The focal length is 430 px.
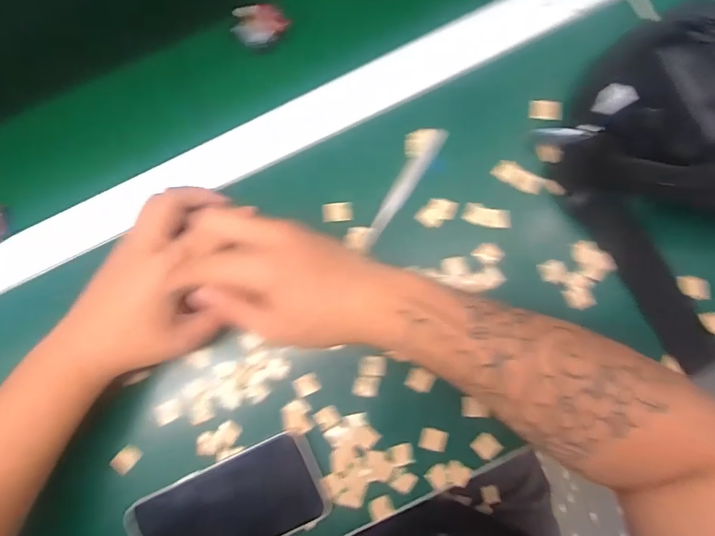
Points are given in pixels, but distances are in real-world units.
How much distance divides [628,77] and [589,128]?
39mm

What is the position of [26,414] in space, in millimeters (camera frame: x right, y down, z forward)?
(-225, 100, 295)

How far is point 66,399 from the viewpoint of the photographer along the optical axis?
0.996 feet

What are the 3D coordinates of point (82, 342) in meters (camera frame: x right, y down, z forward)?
(-0.195, 0.053, 0.309)

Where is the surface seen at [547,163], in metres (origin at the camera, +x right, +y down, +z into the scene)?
(0.159, -0.087, 0.364)

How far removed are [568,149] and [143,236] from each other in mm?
333

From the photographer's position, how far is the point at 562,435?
27.2 cm

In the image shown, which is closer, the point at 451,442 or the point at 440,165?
the point at 451,442

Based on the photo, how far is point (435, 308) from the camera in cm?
27.9

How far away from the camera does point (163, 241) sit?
31.2 cm

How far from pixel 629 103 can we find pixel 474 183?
0.135 m

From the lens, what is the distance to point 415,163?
0.359 metres

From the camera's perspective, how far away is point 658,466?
256 mm

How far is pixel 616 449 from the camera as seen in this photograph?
0.261 meters

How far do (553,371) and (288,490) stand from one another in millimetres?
219

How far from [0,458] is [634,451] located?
402mm

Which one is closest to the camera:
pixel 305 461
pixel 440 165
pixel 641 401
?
pixel 641 401

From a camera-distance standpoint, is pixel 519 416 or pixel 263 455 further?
pixel 263 455

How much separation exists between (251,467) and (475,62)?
391mm

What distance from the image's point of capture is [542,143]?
0.363 meters

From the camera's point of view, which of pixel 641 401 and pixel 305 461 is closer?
pixel 641 401

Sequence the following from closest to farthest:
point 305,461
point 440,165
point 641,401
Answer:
1. point 641,401
2. point 305,461
3. point 440,165

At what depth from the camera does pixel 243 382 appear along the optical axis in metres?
0.351
